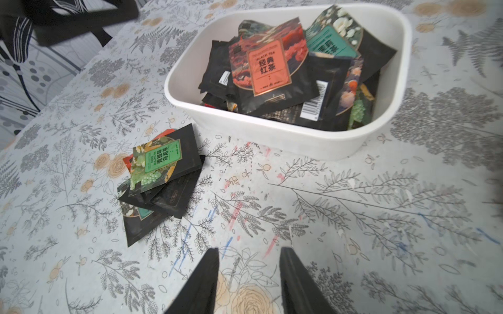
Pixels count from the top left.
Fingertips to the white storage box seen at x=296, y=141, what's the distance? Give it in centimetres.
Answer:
10.1 cm
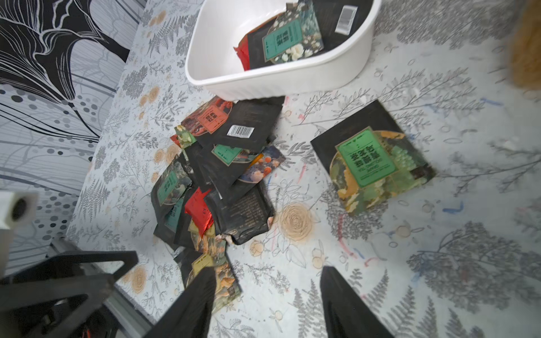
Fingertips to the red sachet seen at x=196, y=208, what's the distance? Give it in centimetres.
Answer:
18.7 cm
